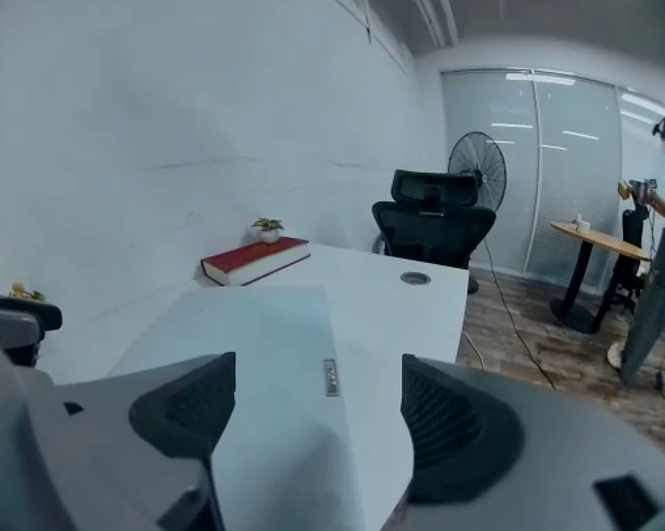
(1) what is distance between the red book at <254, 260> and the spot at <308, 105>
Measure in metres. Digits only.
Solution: 0.68
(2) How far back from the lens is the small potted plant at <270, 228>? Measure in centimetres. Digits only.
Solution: 56
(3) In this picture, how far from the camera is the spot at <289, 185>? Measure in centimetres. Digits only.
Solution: 69
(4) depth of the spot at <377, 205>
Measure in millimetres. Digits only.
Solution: 841
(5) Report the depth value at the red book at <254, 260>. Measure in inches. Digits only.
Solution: 18
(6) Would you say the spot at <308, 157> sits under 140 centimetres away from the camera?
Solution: yes
